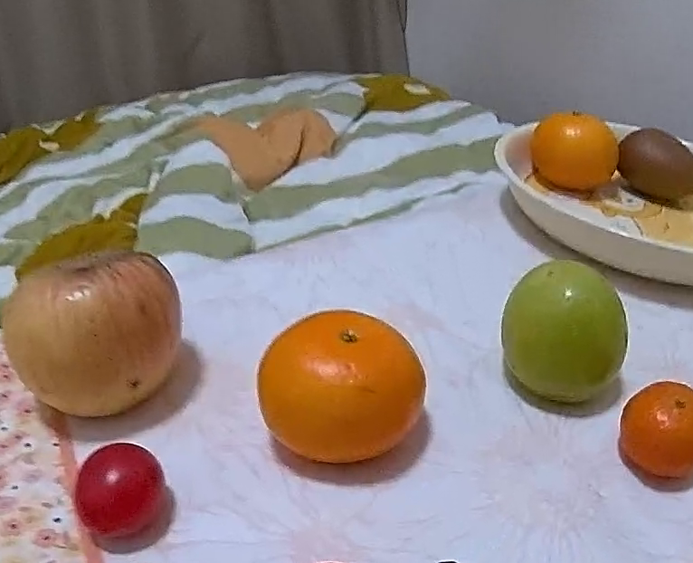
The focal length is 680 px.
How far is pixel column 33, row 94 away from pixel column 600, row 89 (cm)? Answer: Approx. 108.6 cm.
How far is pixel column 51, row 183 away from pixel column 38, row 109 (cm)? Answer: Approx. 52.5 cm.
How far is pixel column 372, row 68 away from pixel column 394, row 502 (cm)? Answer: Approx. 143.9 cm.
